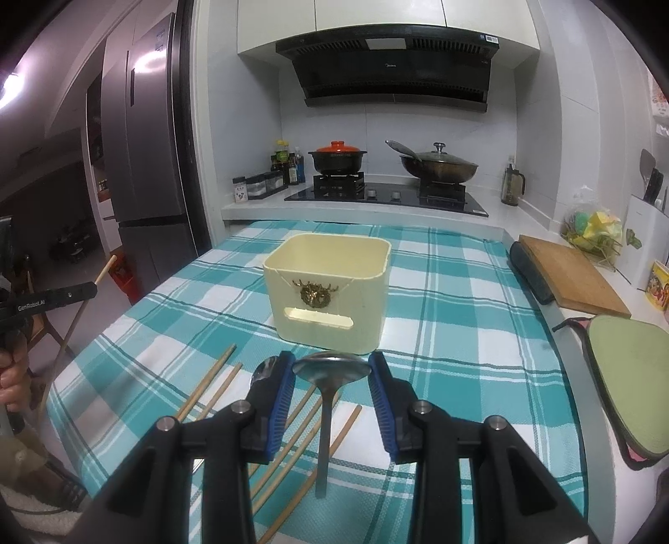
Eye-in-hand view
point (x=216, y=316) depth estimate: 0.440 m
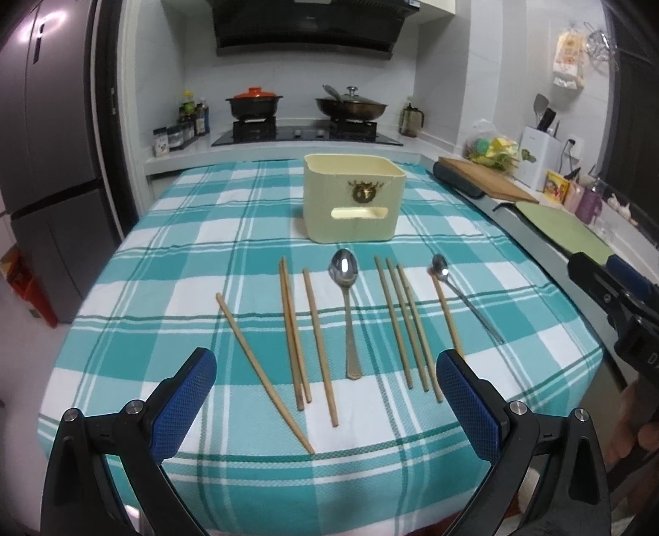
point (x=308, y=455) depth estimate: 0.180 m
